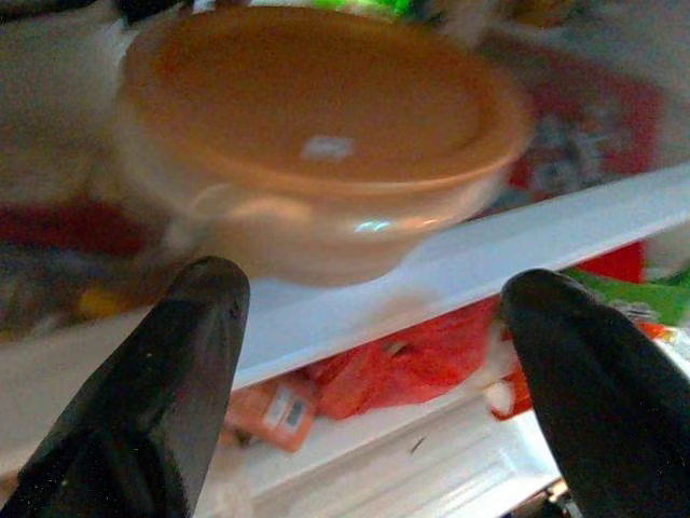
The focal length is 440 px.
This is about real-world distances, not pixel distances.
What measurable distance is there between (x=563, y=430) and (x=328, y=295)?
104mm

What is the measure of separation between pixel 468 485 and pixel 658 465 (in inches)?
25.90

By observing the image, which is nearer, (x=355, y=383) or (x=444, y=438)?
(x=355, y=383)

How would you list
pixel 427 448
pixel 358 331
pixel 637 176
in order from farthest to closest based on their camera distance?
1. pixel 427 448
2. pixel 637 176
3. pixel 358 331

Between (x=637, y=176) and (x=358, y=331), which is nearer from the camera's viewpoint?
(x=358, y=331)

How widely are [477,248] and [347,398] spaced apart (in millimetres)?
188

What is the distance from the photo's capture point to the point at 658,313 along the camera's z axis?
1.189 feet

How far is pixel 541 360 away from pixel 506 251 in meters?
0.12

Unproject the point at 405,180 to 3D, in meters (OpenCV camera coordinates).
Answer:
(0.015, -0.021, 0.117)

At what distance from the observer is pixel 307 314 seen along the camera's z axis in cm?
16.2

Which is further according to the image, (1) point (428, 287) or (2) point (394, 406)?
(2) point (394, 406)

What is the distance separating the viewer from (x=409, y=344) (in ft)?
1.07

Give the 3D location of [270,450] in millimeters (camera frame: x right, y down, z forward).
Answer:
(-62, 146, 335)

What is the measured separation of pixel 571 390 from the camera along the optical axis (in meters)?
0.07

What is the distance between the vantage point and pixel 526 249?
0.667ft

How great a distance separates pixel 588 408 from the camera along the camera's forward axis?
0.07 metres

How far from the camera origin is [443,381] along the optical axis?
0.34 metres

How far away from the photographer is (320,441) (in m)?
0.35

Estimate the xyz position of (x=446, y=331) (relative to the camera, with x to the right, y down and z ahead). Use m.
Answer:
(0.071, 0.053, 0.323)

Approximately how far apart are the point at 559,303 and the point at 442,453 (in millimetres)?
642

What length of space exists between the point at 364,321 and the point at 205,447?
9.8cm

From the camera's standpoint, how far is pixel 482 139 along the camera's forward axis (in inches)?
5.42

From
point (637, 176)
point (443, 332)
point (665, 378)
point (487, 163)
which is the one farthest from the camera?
point (443, 332)
